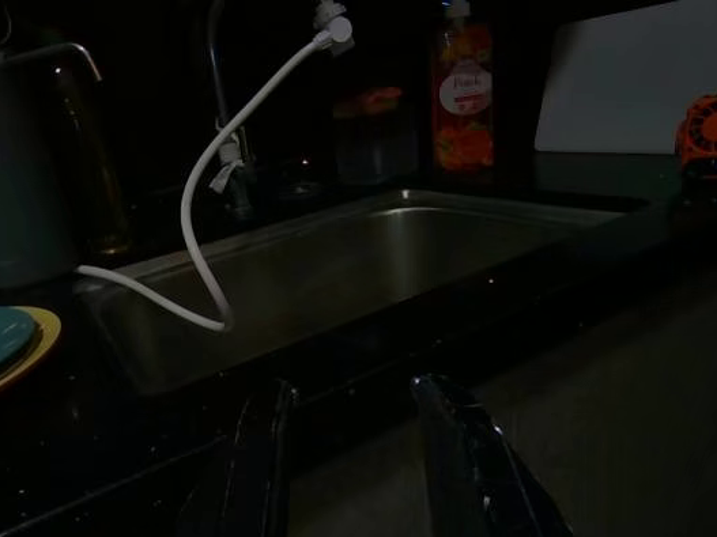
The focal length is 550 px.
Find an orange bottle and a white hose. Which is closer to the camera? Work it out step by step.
Orange bottle: pixel (461, 57), depth ≈ 77.0 cm
White hose: pixel (321, 40), depth ≈ 64.8 cm
Compare the depths: 64.8 < 77.0
Closer to the camera: white hose
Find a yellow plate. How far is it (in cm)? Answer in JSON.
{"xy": [46, 320], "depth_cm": 42.3}
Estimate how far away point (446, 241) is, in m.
0.783
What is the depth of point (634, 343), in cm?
50.7
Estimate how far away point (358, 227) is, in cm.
81.3
